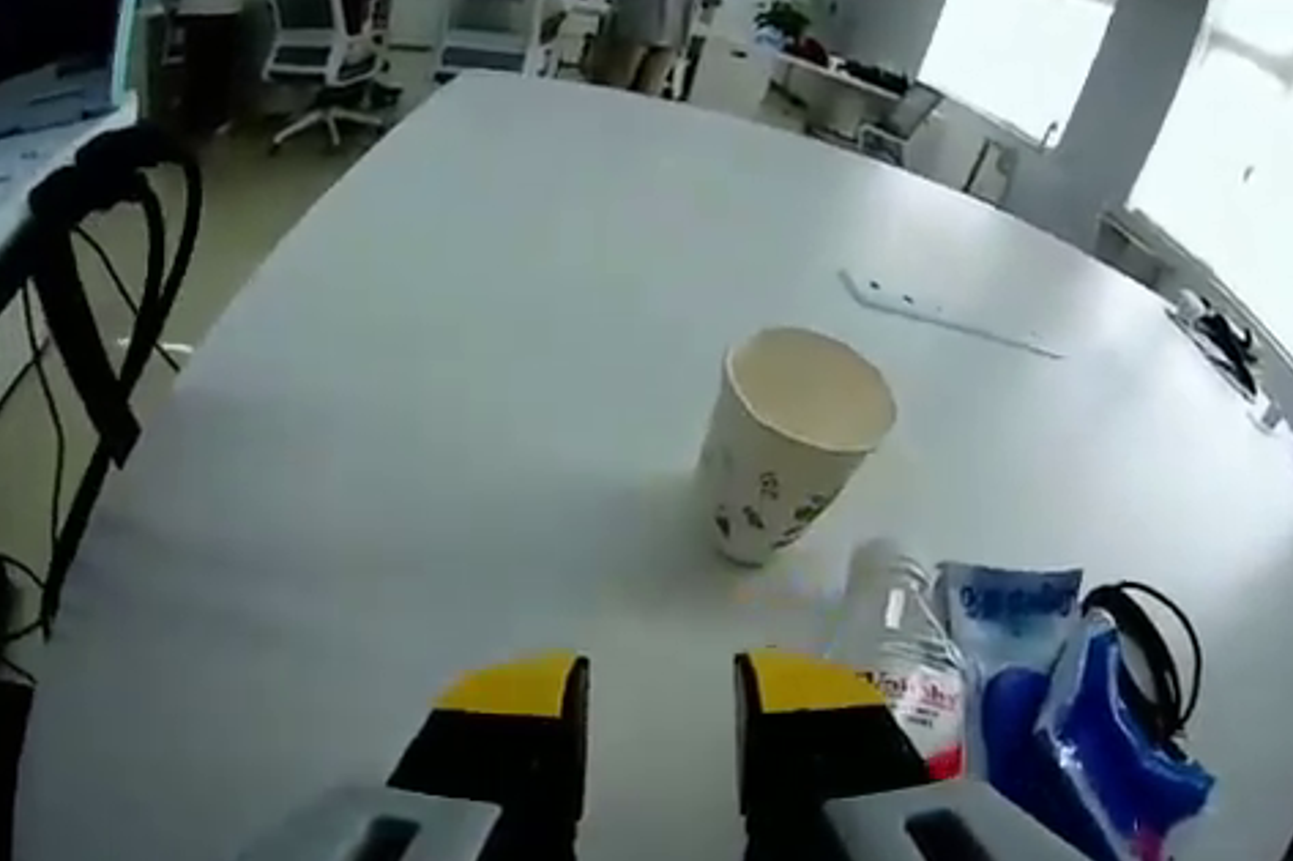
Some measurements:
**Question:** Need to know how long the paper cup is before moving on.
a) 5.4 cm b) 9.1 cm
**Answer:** b

